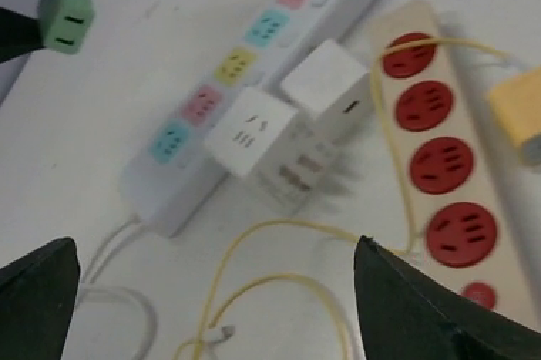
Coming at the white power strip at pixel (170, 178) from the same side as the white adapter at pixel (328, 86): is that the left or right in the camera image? Right
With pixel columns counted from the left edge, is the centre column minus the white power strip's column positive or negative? Positive
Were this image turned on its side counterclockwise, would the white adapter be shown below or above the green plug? Above
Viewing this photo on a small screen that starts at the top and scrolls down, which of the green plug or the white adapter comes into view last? The white adapter
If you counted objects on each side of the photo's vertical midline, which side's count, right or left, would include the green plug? Left
